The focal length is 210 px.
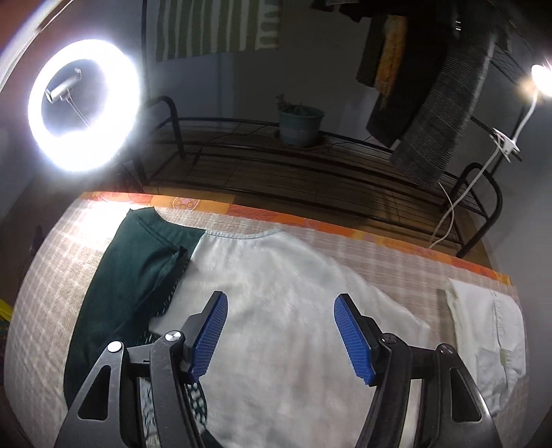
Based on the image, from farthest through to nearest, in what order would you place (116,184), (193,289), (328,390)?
(116,184) > (193,289) > (328,390)

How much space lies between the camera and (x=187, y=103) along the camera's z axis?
3.397ft

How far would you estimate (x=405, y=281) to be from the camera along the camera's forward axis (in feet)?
0.853

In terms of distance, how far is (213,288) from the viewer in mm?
239

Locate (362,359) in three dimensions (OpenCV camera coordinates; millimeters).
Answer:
(33, 49, 70)

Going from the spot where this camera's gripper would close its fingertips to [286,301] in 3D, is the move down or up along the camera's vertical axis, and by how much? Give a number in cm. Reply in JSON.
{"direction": "down", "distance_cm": 3.8}

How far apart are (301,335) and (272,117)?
3.817 feet

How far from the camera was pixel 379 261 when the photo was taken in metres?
0.276

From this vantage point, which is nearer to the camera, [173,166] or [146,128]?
[146,128]

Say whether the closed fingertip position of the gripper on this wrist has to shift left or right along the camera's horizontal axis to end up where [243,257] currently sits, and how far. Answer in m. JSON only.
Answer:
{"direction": "left", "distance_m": 0.045}

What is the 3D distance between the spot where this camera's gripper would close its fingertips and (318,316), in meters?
0.122

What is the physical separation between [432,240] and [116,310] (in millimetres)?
1041

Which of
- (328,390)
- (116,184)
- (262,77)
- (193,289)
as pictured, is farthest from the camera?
(262,77)

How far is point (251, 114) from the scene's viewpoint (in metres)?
1.078

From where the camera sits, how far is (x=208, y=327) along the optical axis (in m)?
0.083

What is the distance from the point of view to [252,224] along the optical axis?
29.8 centimetres

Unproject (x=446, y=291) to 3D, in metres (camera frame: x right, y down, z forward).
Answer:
(0.261, 0.084, 0.246)

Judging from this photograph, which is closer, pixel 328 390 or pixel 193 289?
pixel 328 390

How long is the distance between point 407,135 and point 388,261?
0.343 m

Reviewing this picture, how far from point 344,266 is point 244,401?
0.669 feet

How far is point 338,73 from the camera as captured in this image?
791 millimetres

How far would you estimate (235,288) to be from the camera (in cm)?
24.2

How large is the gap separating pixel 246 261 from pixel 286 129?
0.504 m

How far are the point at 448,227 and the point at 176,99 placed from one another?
5.573 feet

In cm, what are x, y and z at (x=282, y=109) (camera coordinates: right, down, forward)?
(1.2, -39.3, 57.0)

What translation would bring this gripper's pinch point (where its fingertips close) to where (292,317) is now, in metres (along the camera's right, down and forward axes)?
(0.015, 0.053, 0.098)

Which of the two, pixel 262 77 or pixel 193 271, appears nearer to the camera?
pixel 193 271
